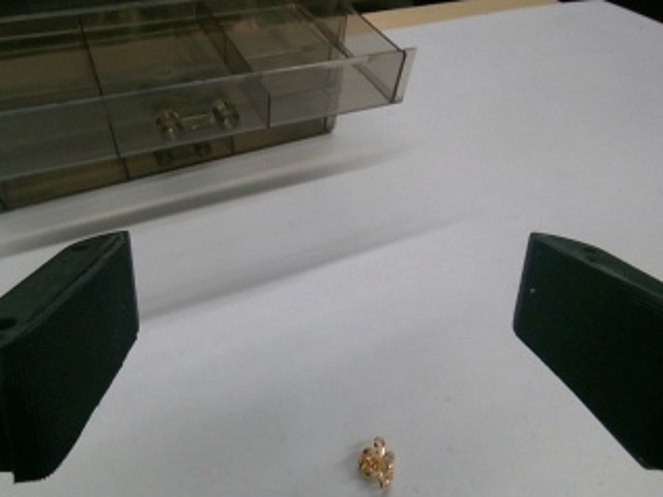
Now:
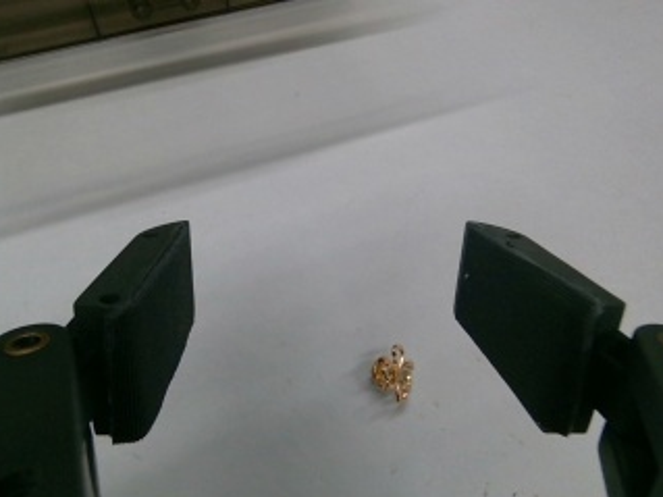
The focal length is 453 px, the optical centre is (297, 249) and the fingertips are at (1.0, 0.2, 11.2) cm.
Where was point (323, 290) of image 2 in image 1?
[315, 390]
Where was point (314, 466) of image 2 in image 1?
out of view
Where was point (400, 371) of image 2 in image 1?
[381, 460]
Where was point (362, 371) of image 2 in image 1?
[351, 461]
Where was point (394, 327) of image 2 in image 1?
[377, 422]
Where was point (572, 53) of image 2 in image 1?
[517, 182]
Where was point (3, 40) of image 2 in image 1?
[52, 184]
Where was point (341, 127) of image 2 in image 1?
[327, 250]
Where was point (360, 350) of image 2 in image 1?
[349, 443]
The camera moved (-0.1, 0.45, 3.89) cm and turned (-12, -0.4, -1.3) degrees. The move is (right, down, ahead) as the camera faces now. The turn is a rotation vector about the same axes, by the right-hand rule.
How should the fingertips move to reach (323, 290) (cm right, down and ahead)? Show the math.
In image 1: (315, 390)
Lens distortion: small
Without the rotation = (315, 390) rotated by (12, 0.4, 1.3) degrees = (315, 291)
Disparity in x = 315 - 323 = -8 px, too small to triangulate
Estimated depth ≈ 17.2 cm
Right of the camera = (x - centre x) * depth / focal length = (323 - 297) * 17.2 / 453 = 1.0 cm
Down from the camera = (y - centre y) * depth / focal length = (290 - 249) * 17.2 / 453 = 1.6 cm
From the fingertips = (right, down, depth) - fingertips = (1.0, 1.6, 17.2) - (1.0, 0.2, 11.2) = (0.0, 1.4, 6.0) cm
Would the fingertips close on that exact spot? no
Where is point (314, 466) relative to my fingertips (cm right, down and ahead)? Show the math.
In image 1: out of view, so can't triangulate
Estimated depth ≈ 14.1 cm
Right of the camera = (x - centre x) * depth / focal length = (314 - 297) * 14.1 / 453 = 0.5 cm
Down from the camera = (y - centre y) * depth / focal length = (466 - 249) * 14.1 / 453 = 6.8 cm
From the fingertips = (right, down, depth) - fingertips = (0.5, 6.8, 14.1) - (1.0, 0.2, 11.2) = (-0.5, 6.6, 2.9) cm
Would the fingertips close on that exact spot? no
